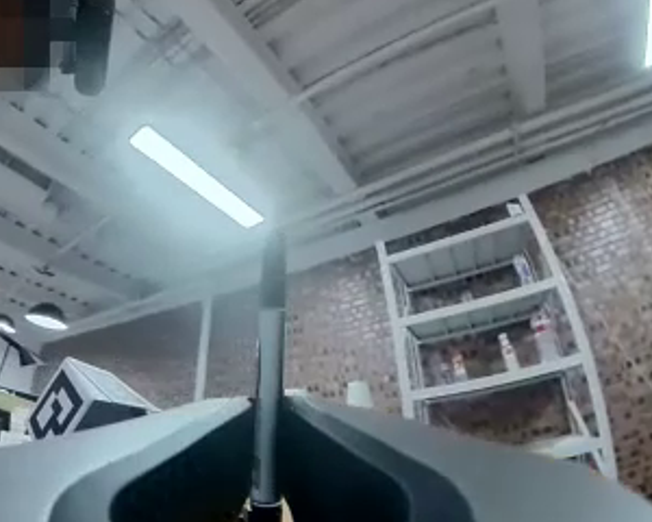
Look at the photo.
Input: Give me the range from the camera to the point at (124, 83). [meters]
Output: The depth is 1.749 m.
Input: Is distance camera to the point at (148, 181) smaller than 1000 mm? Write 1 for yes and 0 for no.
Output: 0
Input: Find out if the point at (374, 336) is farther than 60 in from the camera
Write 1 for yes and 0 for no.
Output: 1
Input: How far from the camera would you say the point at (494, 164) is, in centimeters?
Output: It's 232.6 cm away.
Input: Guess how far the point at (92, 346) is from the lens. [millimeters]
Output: Roughly 4092 mm from the viewpoint.
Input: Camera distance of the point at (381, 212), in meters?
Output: Somewhere near 2.917 m.
